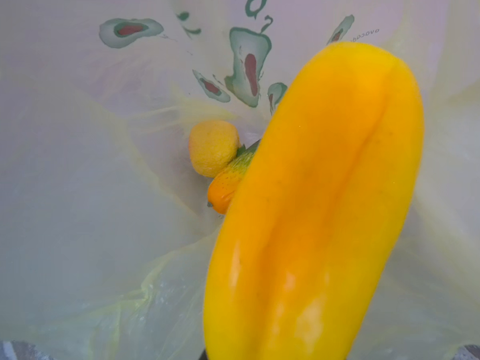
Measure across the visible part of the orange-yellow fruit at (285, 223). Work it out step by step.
Physical size ≈ 4.5 cm
Edge pixels: (231, 201), (384, 265)
Size in the image = √((384 − 231)² + (265 − 201)²) = 166 px
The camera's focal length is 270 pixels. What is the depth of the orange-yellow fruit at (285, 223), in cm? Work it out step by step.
Depth = focal length × physical size / size in the image = 270 × 4.5 / 166 = 7.3 cm
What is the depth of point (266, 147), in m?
0.078
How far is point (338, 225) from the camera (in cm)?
6.8
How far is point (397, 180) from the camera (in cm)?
7.4
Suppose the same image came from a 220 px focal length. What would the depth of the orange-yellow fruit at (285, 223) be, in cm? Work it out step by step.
Depth = focal length × physical size / size in the image = 220 × 4.5 / 166 = 6.0 cm
